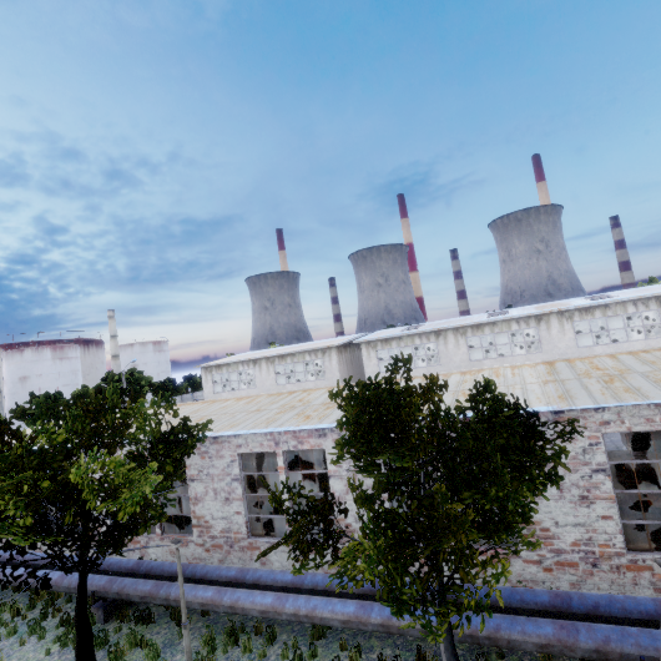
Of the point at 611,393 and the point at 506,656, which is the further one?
the point at 611,393

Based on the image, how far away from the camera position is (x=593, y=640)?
793 cm

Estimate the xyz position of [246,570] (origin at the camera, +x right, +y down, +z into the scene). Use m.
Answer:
(-2.55, 7.39, 12.81)

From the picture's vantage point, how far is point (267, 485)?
772cm

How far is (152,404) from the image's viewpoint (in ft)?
35.0

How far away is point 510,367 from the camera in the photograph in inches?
652

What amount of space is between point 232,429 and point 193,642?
252 inches

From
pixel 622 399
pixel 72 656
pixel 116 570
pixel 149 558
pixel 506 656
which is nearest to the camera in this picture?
pixel 506 656

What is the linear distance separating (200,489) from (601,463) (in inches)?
546

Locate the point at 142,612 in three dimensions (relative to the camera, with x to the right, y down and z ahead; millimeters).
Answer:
(-6116, 9275, 13905)

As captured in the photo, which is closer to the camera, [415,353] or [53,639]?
[53,639]

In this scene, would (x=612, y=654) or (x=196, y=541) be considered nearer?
(x=612, y=654)

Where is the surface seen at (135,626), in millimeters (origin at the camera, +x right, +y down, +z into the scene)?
(-6031, 9220, 13217)

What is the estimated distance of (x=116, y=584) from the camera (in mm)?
13515

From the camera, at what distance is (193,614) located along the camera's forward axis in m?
13.3

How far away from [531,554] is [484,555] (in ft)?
4.28

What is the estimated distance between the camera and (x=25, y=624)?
14.5 metres

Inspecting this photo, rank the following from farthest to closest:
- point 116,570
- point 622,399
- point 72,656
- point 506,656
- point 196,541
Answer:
point 196,541
point 116,570
point 72,656
point 622,399
point 506,656

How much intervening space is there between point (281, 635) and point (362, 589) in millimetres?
2736

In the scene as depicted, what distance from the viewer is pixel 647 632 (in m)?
7.71

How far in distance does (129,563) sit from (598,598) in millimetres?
14445

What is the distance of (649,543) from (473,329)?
21.6m

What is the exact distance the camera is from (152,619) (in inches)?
530
